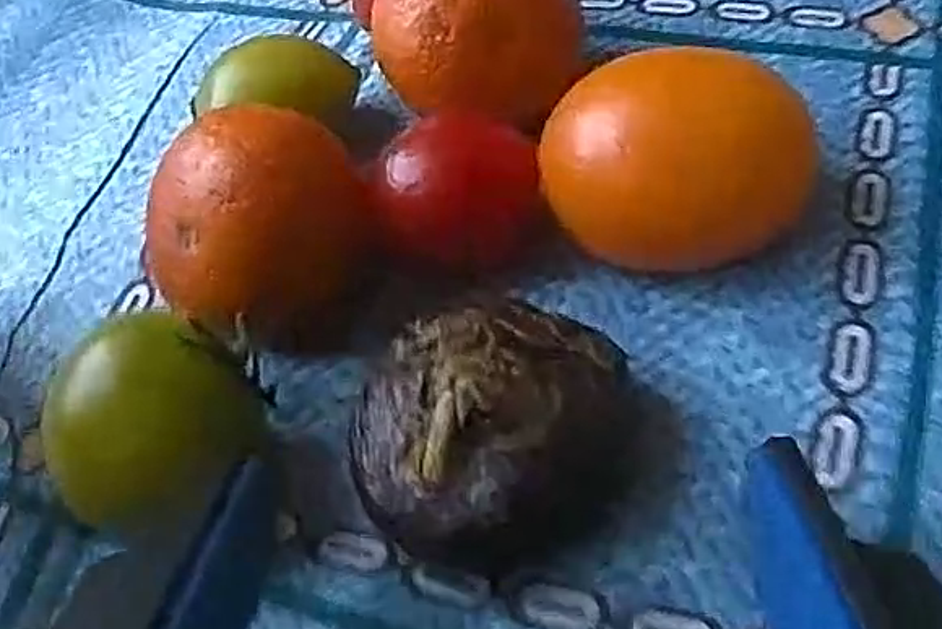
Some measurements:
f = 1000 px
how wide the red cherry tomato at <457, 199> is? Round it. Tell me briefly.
roughly 3 centimeters
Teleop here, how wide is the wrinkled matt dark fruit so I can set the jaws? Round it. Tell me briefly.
4 centimeters
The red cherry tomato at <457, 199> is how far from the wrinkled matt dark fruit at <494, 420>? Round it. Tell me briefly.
~4 centimeters
